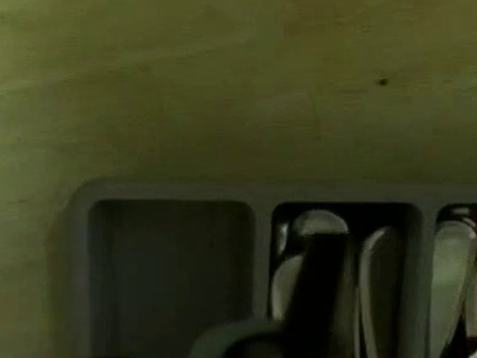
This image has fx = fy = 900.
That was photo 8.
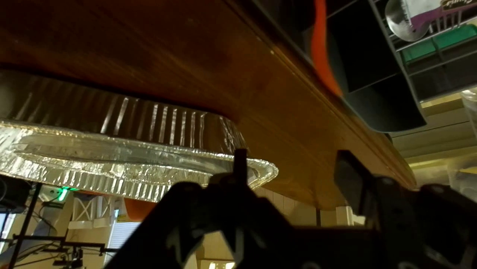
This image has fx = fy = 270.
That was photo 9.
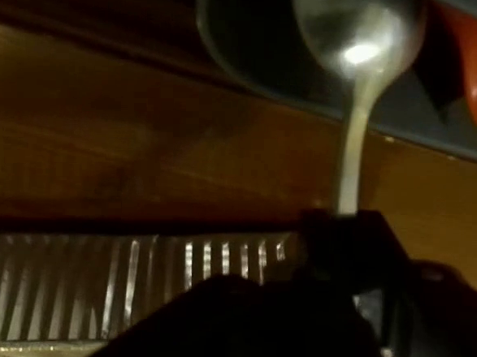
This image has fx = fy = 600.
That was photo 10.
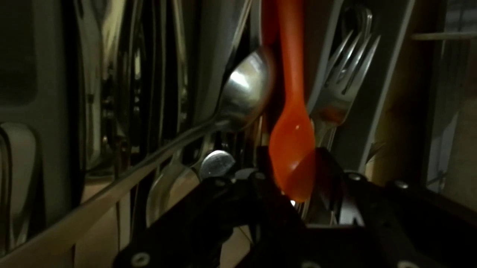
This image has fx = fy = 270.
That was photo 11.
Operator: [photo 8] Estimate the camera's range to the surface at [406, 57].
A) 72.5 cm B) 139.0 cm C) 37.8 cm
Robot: C
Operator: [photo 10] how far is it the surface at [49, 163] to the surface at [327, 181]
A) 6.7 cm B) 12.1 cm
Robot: B
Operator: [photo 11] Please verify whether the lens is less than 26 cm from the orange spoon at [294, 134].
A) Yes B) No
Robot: A
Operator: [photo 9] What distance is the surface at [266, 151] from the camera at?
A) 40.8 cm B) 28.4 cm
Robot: A
